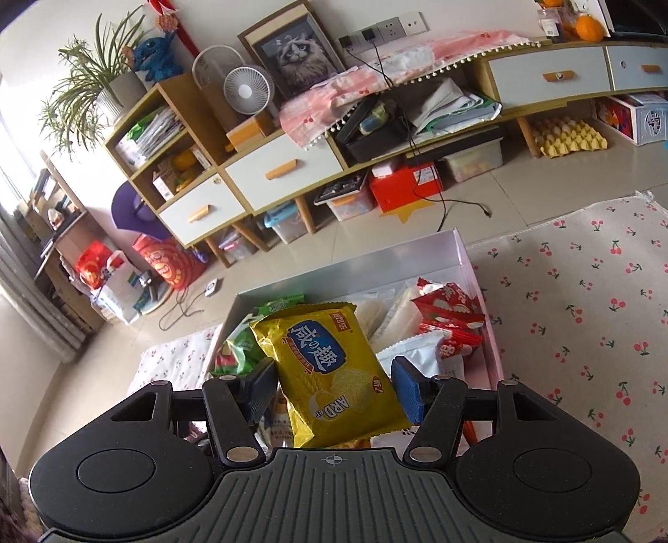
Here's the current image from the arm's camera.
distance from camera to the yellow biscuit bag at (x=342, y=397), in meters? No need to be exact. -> In this image, the depth of the yellow biscuit bag at (x=342, y=397) is roughly 0.12 meters.
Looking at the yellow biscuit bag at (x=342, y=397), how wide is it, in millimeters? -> For the yellow biscuit bag at (x=342, y=397), the width is 42 millimeters.
